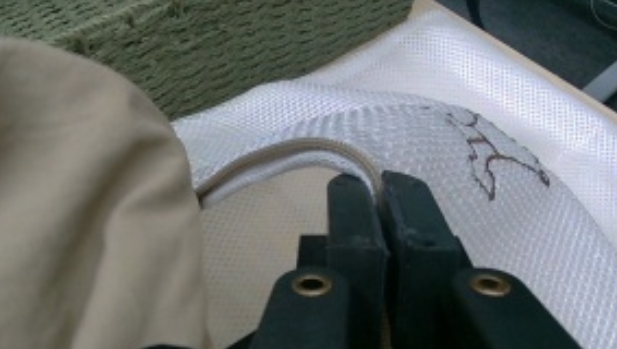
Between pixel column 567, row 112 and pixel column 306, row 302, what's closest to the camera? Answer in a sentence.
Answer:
It's pixel column 306, row 302.
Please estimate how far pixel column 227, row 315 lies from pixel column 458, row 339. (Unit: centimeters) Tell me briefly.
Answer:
About 22.0 cm, straight-line.
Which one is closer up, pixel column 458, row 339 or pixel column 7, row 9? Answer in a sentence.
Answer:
It's pixel column 458, row 339.
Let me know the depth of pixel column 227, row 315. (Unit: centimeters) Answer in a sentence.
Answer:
The depth is 26.8 cm.
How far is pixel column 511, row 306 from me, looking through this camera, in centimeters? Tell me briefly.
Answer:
Roughly 6.5 cm from the viewpoint.
